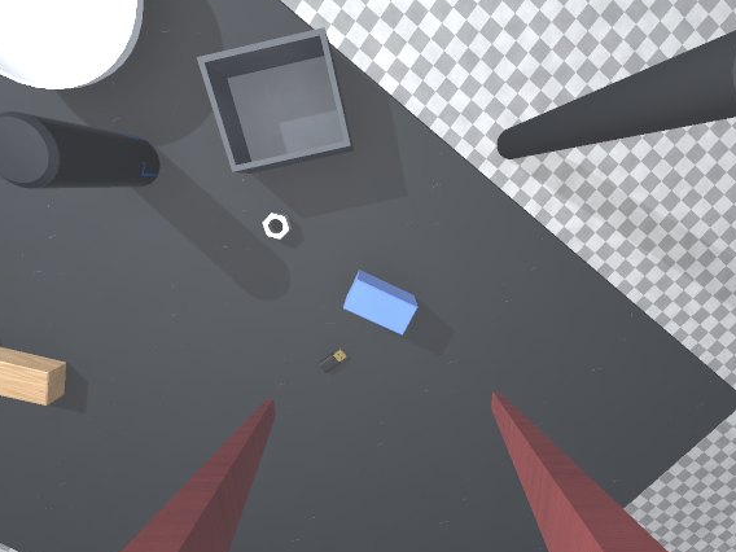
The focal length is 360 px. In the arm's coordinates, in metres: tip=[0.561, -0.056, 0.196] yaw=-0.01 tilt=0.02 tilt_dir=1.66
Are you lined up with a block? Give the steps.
Block: pixel (380, 302)
Going straight down, the gripper lands at: (380, 255)
Error right in the picture ≈ -0.002 m
Error up in the picture ≈ -0.042 m
Picture right, in the arm's axes = (cos(yaw), sin(yaw)) = (cos(-0.01), sin(-0.01)) = (1.000, -0.010)
Picture up, in the arm's axes = (-sin(yaw), cos(yaw)) = (0.010, 1.000)
Move = error right × picture right + error up × picture up = -0.002 × (1.000, -0.010) + (-0.042) × (0.010, 1.000) = (-0.002, -0.042) m
Goal = tip + move = (0.561, -0.056) + (-0.002, -0.042) = (0.559, -0.098) m
Distance to move = √((-0.002)² + (-0.042)²) = 0.042 m
Lined up (within 0.02 m)? 0.042 ≥ 0.02, so no
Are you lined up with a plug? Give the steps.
Plug: pixel (332, 360)
Going straight down, the gripper lands at: (380, 255)
Error right in the picture ≈ -0.063 m
Error up in the picture ≈ -0.130 m
Picture right, in the arm's axes = (cos(yaw), sin(yaw)) = (cos(-0.01), sin(-0.01)) = (1.000, -0.010)
Picture up, in the arm's axes = (-sin(yaw), cos(yaw)) = (0.010, 1.000)
Move = error right × picture right + error up × picture up = -0.063 × (1.000, -0.010) + (-0.130) × (0.010, 1.000) = (-0.064, -0.129) m
Goal = tip + move = (0.561, -0.056) + (-0.064, -0.129) = (0.497, -0.185) m
Distance to move = √((-0.064)² + (-0.129)²) = 0.144 m
Lined up (within 0.02 m)? 0.144 ≥ 0.02, so no
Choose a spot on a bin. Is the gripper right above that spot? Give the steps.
Bin: pixel (277, 101)
Going straight down, the gripper lands at: (380, 255)
Error right in the picture ≈ -0.103 m
Error up in the picture ≈ 0.165 m
Picture right, in the arm's axes = (cos(yaw), sin(yaw)) = (cos(-0.01), sin(-0.01)) = (1.000, -0.010)
Picture up, in the arm's axes = (-sin(yaw), cos(yaw)) = (0.010, 1.000)
Move = error right × picture right + error up × picture up = -0.103 × (1.000, -0.010) + 0.165 × (0.010, 1.000) = (-0.101, 0.166) m
Goal = tip + move = (0.561, -0.056) + (-0.101, 0.166) = (0.460, 0.110) m
Distance to move = √((-0.101)² + 0.166²) = 0.194 m
Lined up (within 0.02 m)? 0.194 ≥ 0.02, so no
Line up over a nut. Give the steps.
Nut: pixel (271, 230)
Going straight down, the gripper lands at: (380, 255)
Error right in the picture ≈ -0.121 m
Error up in the picture ≈ 0.033 m
Picture right, in the arm's axes = (cos(yaw), sin(yaw)) = (cos(-0.01), sin(-0.01)) = (1.000, -0.010)
Picture up, in the arm's axes = (-sin(yaw), cos(yaw)) = (0.010, 1.000)
Move = error right × picture right + error up × picture up = -0.121 × (1.000, -0.010) + 0.033 × (0.010, 1.000) = (-0.121, 0.034) m
Goal = tip + move = (0.561, -0.056) + (-0.121, 0.034) = (0.440, -0.022) m
Distance to move = √((-0.121)² + 0.034²) = 0.126 m
Already lined up (within 0.02 m)? 0.126 ≥ 0.02, so no
